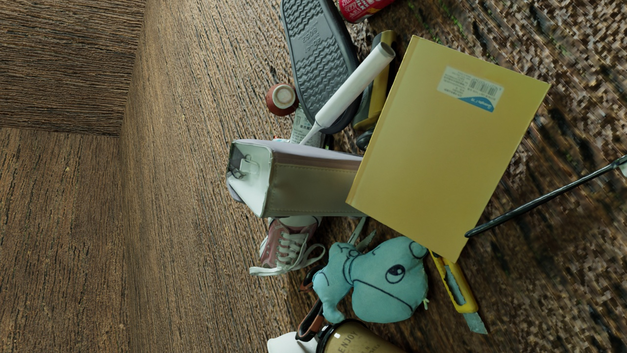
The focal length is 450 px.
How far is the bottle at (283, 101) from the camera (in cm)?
76.9
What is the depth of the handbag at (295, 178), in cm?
60.7
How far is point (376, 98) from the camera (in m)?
0.58
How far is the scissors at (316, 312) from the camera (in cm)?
67.0
